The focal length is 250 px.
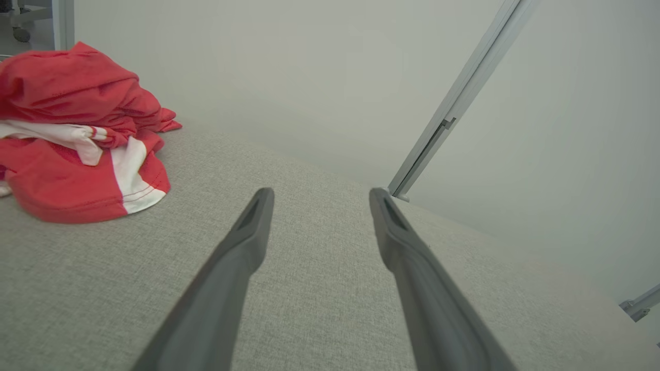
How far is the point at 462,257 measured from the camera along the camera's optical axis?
0.369 m

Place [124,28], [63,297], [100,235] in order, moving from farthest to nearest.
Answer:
[124,28] → [100,235] → [63,297]

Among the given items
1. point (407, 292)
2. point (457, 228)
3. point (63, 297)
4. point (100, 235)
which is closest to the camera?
point (407, 292)

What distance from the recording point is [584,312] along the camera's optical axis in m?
0.388

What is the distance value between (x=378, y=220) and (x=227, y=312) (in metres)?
0.055

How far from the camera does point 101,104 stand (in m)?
0.219

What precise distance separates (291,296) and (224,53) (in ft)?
2.068

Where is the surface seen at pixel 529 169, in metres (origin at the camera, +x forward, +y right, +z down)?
(0.704, 0.573, -0.029)

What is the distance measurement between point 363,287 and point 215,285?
21.2 centimetres

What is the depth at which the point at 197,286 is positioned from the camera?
6.4 cm

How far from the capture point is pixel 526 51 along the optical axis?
56.9cm

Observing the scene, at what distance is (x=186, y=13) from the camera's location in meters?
0.587

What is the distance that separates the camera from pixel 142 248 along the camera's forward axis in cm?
20.1

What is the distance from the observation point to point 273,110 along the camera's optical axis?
27.10 inches

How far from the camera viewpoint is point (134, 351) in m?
0.150

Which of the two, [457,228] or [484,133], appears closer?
[457,228]

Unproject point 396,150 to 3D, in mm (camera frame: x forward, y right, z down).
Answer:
(713, 192, -84)

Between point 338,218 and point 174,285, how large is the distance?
0.640ft

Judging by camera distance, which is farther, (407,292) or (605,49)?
(605,49)

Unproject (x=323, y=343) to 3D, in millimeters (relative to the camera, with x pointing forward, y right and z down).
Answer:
(194, -4, 128)

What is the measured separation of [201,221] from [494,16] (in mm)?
706

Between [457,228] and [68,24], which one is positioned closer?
[457,228]

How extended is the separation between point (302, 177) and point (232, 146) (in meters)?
0.122
